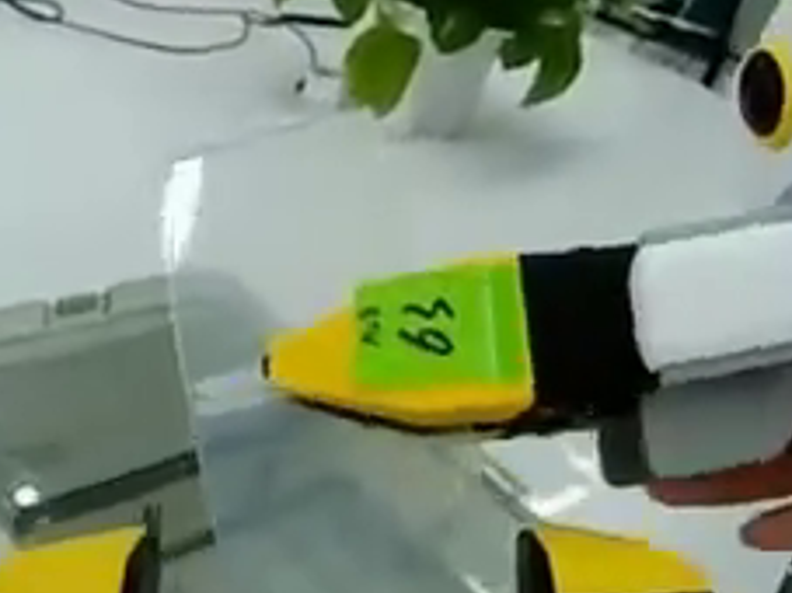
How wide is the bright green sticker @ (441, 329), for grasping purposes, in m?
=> Just about 0.019 meters.
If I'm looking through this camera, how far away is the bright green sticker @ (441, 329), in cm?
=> That's 11.7 centimeters.
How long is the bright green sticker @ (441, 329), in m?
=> close to 0.028 meters
